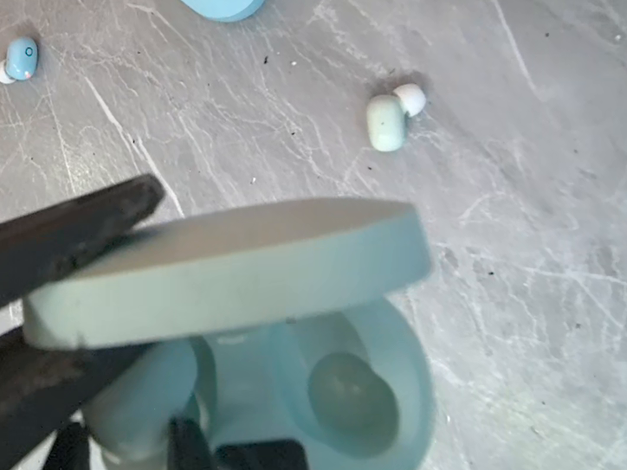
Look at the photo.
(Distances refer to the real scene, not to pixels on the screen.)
dist the spot at pixel [500, 155] to the spot at pixel [513, 13]: 5.2 cm
the mint charging case at [352, 424] camera depth: 11.2 cm
the spot at pixel [500, 155] z-depth: 26.0 cm
sensor-to-spot at pixel [476, 439] distance: 28.2 cm
the mint earbud at [139, 404] range from camera: 9.4 cm
farther from camera (the spot at pixel [398, 464] vs the spot at pixel [513, 13]): the spot at pixel [513, 13]
the spot at pixel [295, 334] camera distance: 11.0 cm
